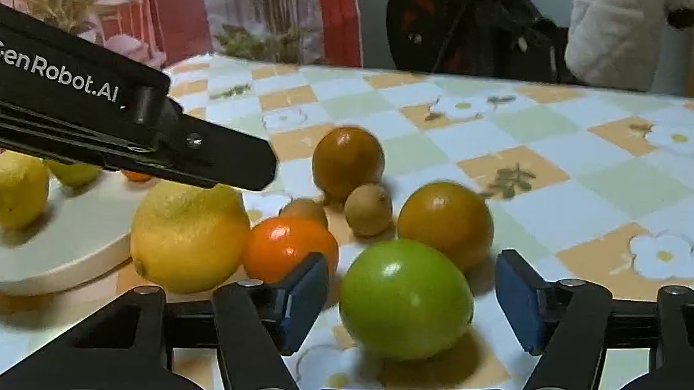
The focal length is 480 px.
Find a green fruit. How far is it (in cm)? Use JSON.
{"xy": [407, 303], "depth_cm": 15.7}
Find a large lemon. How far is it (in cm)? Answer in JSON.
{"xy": [187, 234], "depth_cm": 19.4}
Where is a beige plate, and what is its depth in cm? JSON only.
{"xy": [81, 234], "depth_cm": 25.2}
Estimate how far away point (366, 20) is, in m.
1.562
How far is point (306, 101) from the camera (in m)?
0.442
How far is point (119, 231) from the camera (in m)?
0.255
